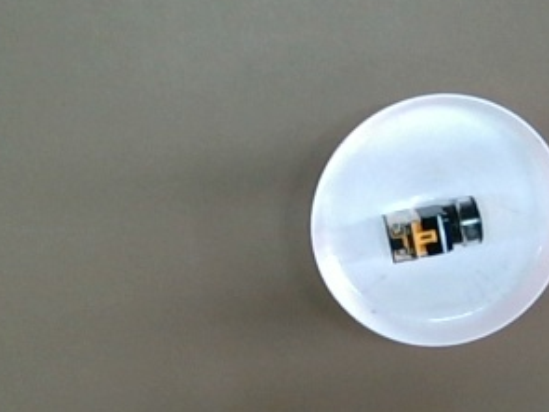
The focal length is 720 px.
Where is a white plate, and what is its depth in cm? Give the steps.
Position in the image: (441, 146)
Opposite edges: (385, 111), (495, 331)
Span in the image = sqrt((495 - 385)^2 + (331 - 111)^2) = 246 px
True span ≈ 18.2 cm
Depth = focal length * true span / span in the image = 720 * 18.2 / 246 = 53.3 cm
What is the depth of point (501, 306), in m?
0.54
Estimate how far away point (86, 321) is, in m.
0.55
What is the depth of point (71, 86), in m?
0.50
